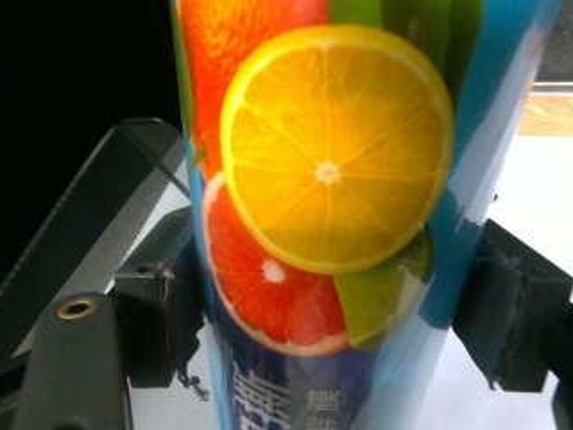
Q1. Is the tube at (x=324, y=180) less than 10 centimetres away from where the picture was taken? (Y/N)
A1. Y

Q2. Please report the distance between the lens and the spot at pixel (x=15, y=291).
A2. It's 27.5 centimetres away.

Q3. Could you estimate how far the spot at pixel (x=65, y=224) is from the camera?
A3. The spot at pixel (x=65, y=224) sits about 30.4 centimetres away.

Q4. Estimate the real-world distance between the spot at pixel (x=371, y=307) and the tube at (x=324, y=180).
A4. Somewhere around 2.5 centimetres.

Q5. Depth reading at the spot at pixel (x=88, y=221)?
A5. 32.4 centimetres from the camera.

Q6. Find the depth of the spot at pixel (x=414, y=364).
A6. Close to 8.0 centimetres.

